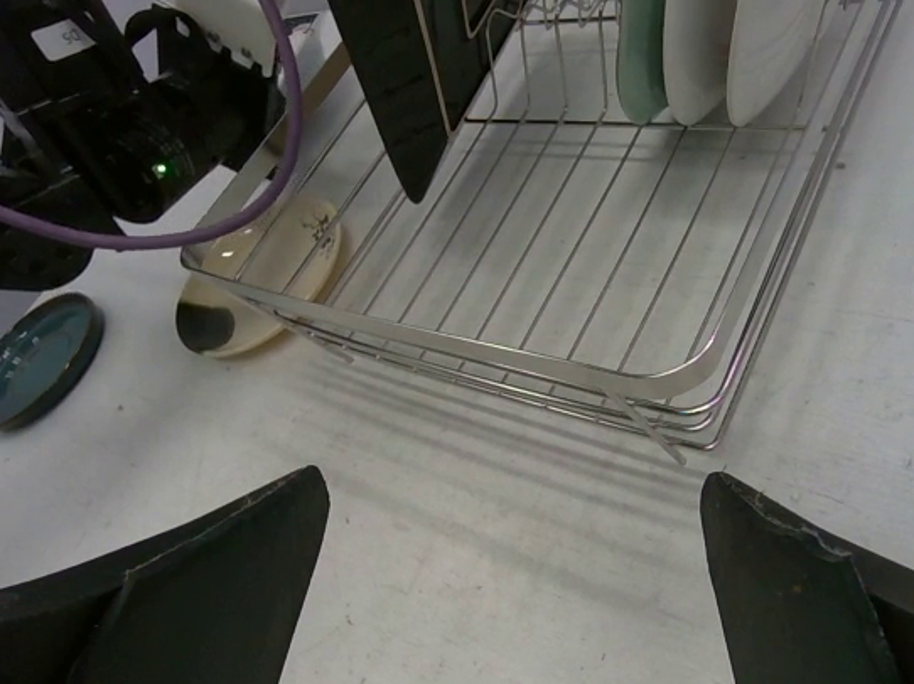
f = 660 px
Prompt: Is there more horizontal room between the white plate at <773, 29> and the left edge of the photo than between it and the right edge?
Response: yes

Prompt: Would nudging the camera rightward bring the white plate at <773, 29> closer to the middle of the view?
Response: yes

